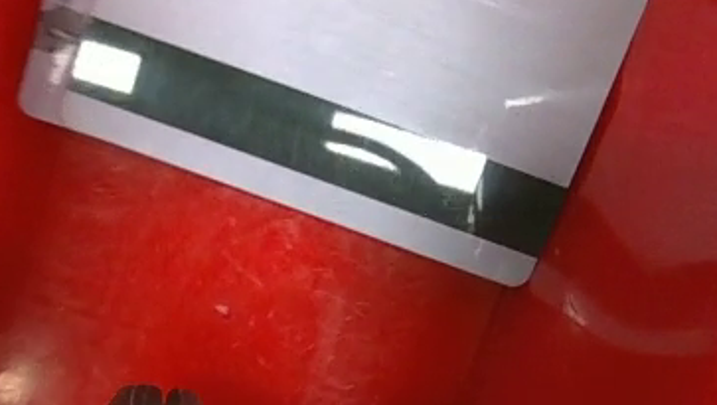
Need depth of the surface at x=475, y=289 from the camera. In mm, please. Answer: 169 mm
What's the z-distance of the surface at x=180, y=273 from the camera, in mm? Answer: 160 mm
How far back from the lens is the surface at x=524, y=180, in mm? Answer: 157 mm
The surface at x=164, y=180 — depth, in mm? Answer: 158 mm
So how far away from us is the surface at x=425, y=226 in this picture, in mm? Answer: 156 mm
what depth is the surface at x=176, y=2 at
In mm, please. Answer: 145 mm
